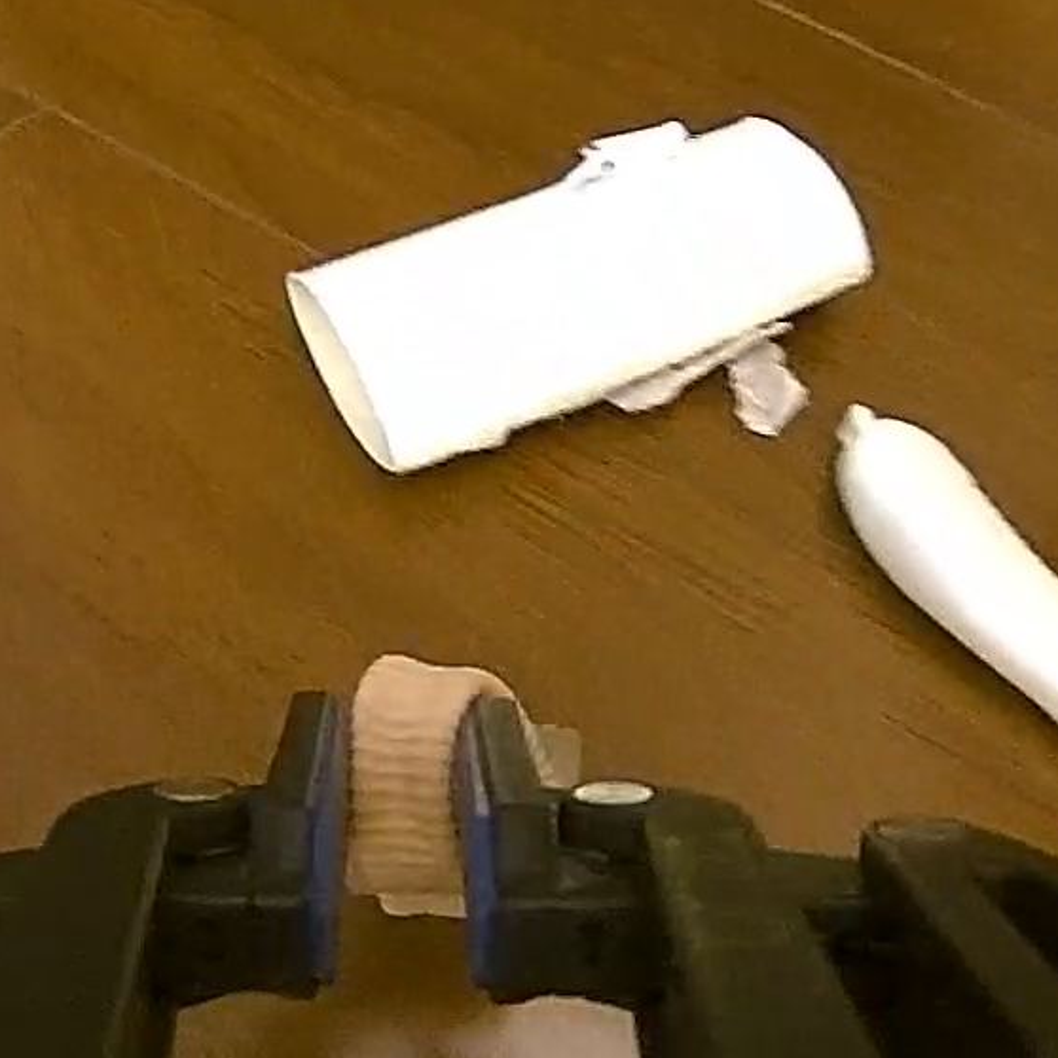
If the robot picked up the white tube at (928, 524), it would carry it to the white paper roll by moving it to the left in the frame.
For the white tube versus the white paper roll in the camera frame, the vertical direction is down.
